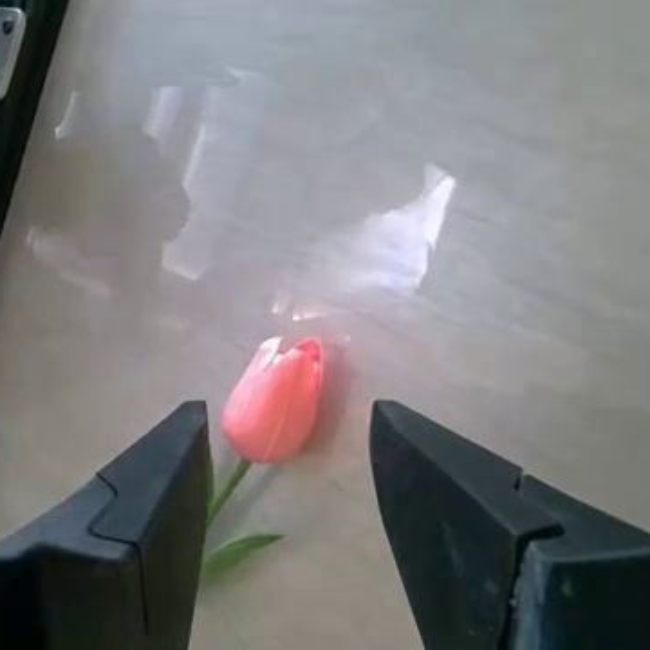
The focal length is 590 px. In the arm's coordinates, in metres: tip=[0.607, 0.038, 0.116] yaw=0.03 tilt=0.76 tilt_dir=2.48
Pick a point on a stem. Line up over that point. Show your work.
Stem: pixel (228, 488)
Going straight down, the gripper lands at: (465, 405)
Error right in the image ≈ -0.093 m
Error up in the image ≈ -0.035 m
Image right, in the arm's axes = (cos(yaw), sin(yaw)) = (cos(0.03), sin(0.03)) = (1.000, 0.030)
Image up, in the arm's axes = (-sin(yaw), cos(yaw)) = (-0.030, 1.000)
Move = error right * image right + error up * image up = -0.093 * (1.000, 0.030) + (-0.035) * (-0.030, 1.000) = (-0.092, -0.038) m
New position = tip + move = (0.607, 0.038) + (-0.092, -0.038) = (0.515, 0.000) m
Length of the move = sqrt((-0.092)^2 + (-0.038)^2) = 0.100 m
Lined up to begin with (within 0.02 m)? 0.100 >= 0.02, so no
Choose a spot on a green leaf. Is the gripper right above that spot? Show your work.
Green leaf: pixel (224, 558)
Going straight down, the gripper lands at: (465, 405)
Error right in the image ≈ -0.096 m
Error up in the image ≈ -0.064 m
Image right, in the arm's axes = (cos(yaw), sin(yaw)) = (cos(0.03), sin(0.03)) = (1.000, 0.030)
Image up, in the arm's axes = (-sin(yaw), cos(yaw)) = (-0.030, 1.000)
Move = error right * image right + error up * image up = -0.096 * (1.000, 0.030) + (-0.064) * (-0.030, 1.000) = (-0.094, -0.067) m
New position = tip + move = (0.607, 0.038) + (-0.094, -0.067) = (0.513, -0.029) m
Length of the move = sqrt((-0.094)^2 + (-0.067)^2) = 0.115 m
Lined up (within 0.02 m)? 0.115 >= 0.02, so no
